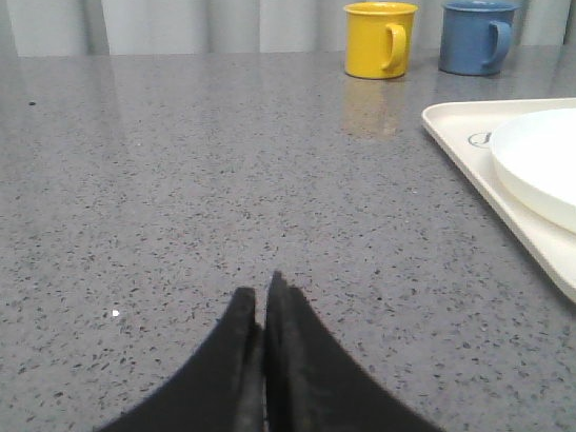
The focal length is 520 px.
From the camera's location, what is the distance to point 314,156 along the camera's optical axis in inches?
14.66

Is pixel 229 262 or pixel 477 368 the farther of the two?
pixel 229 262

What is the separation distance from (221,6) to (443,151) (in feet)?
1.385

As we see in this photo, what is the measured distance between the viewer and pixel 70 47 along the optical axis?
2.215ft

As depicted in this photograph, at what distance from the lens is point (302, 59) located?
0.653 metres

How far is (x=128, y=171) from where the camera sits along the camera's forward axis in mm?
352

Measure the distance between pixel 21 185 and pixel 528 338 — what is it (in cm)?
30.2

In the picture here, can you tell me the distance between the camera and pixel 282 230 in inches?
11.06

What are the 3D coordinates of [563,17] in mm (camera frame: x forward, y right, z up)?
(692, 362, 261)

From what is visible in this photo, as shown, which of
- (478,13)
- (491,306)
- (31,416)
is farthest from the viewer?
(478,13)

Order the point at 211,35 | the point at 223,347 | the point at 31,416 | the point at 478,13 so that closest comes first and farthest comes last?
1. the point at 223,347
2. the point at 31,416
3. the point at 478,13
4. the point at 211,35

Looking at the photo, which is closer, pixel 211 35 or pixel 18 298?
pixel 18 298

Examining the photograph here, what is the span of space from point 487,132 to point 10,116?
0.407 meters

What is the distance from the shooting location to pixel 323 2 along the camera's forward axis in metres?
0.678

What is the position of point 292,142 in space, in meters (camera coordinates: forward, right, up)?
(0.398, 0.003, 0.057)

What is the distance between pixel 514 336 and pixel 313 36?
1.832ft

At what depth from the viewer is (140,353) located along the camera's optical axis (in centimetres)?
20.1

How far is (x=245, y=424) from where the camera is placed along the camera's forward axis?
6.9 cm

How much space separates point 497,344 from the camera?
8.10 inches

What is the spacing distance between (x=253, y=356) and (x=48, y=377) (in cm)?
13.0

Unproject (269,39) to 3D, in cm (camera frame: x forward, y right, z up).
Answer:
(68.1, -2.5, 23.4)

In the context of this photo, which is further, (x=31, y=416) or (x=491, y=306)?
(x=491, y=306)

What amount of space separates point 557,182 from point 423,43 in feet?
1.430
